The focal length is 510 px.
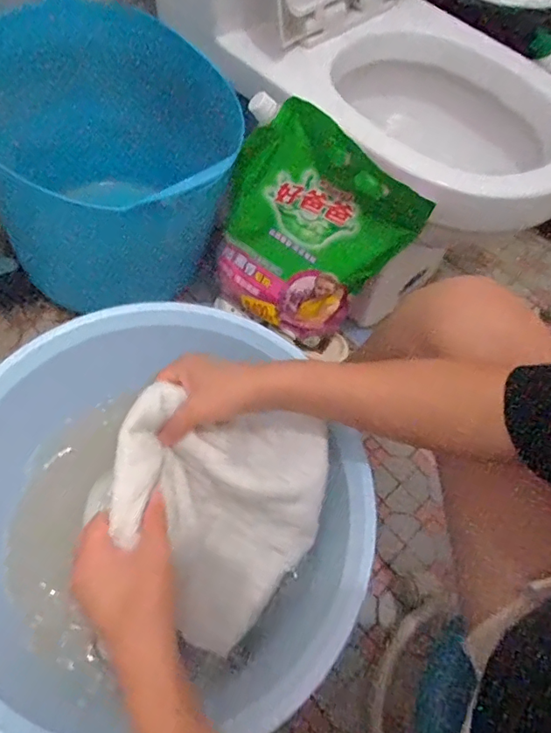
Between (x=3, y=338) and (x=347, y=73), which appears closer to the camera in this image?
(x=347, y=73)

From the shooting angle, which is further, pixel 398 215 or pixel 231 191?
pixel 231 191

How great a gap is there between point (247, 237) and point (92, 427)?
0.371 meters

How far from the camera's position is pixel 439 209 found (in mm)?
616

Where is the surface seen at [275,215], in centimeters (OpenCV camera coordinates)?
(-0.1, -22.7, 74.5)

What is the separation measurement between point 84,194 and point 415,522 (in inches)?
28.77

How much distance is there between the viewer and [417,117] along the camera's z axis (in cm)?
80.6

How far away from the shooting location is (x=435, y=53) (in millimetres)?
755

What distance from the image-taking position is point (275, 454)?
1.607 ft

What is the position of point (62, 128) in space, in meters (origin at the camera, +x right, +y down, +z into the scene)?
(-0.335, -0.374, 0.750)

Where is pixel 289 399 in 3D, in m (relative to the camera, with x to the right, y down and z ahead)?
(0.011, 0.026, 0.431)

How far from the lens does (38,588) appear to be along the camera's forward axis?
0.526 meters

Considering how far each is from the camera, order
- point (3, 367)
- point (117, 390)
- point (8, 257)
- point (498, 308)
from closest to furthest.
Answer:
point (3, 367)
point (117, 390)
point (8, 257)
point (498, 308)

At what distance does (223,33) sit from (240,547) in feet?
2.219

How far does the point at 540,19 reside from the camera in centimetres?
83.7

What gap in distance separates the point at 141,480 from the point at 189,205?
1.677 feet

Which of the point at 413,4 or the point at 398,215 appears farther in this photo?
the point at 413,4

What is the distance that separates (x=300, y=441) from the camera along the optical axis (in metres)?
0.492

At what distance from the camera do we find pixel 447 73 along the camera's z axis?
0.747 m

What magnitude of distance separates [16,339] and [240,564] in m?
0.622

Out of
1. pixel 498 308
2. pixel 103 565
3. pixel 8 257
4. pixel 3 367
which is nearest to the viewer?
pixel 103 565

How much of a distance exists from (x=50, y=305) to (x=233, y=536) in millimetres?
608

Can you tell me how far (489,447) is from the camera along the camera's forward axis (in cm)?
39.2
